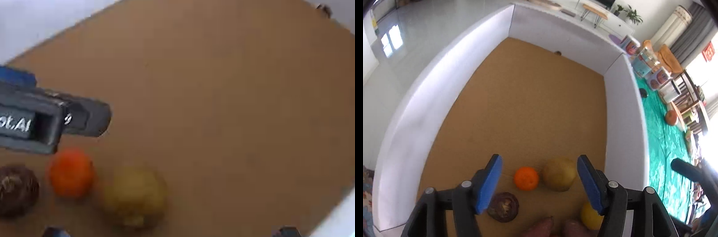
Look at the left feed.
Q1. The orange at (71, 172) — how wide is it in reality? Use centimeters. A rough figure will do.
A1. 3 cm

